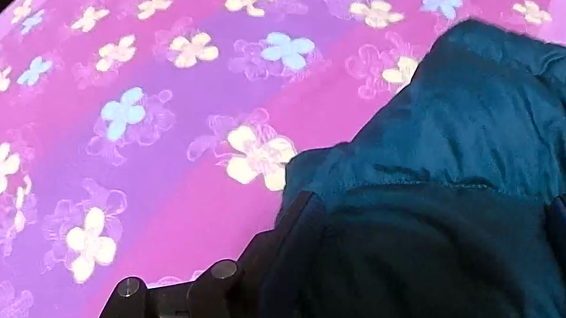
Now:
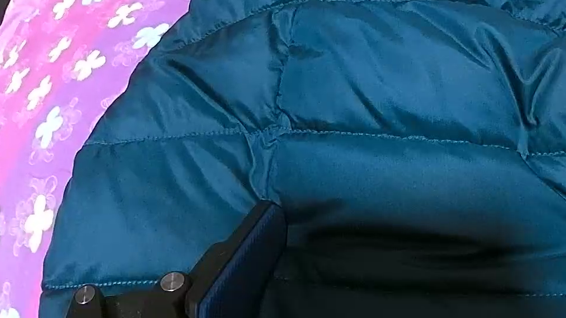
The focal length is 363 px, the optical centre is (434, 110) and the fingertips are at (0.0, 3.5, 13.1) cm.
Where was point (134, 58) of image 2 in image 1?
[263, 73]
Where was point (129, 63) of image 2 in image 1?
[255, 78]
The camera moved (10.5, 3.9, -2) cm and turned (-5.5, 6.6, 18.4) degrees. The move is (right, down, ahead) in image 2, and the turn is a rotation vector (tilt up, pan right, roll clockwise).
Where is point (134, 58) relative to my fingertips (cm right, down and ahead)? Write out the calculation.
Match in image 1: (263, 73)
Lens distortion: too large to triangulate
Depth ≈ 21.6 cm
Right of the camera ≈ -24.2 cm
Down from the camera ≈ -4.2 cm
Offset = (right, down, depth) - fingertips = (-24.2, -4.2, 21.6) - (0.0, 3.5, 13.1) = (-24.2, -7.7, 8.5) cm
Between the fingers? no
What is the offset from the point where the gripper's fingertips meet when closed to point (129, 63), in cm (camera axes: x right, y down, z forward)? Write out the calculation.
Match in image 1: (255, 78)
Lens distortion: too large to triangulate
Depth ≈ 21.2 cm
Right of the camera ≈ -24.5 cm
Down from the camera ≈ -3.7 cm
Offset = (right, down, depth) - fingertips = (-24.5, -3.7, 21.2) - (0.0, 3.5, 13.1) = (-24.5, -7.2, 8.1) cm
Between the fingers? no
